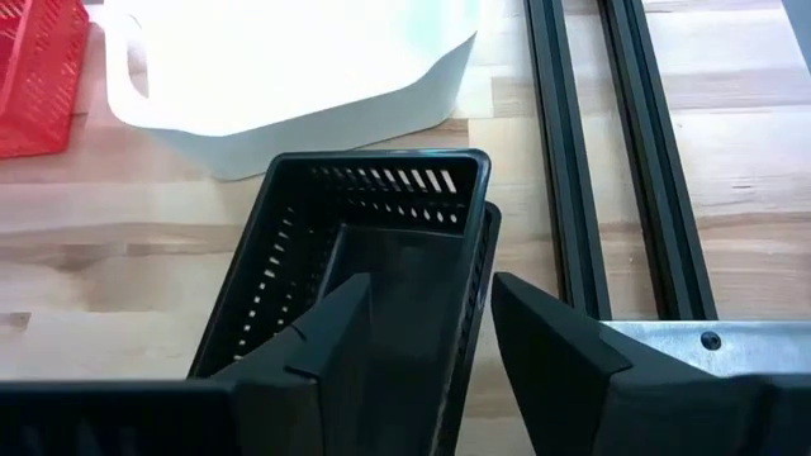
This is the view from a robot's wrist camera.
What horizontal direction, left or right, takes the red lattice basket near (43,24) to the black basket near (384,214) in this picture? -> right
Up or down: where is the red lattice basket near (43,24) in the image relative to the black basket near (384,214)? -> up
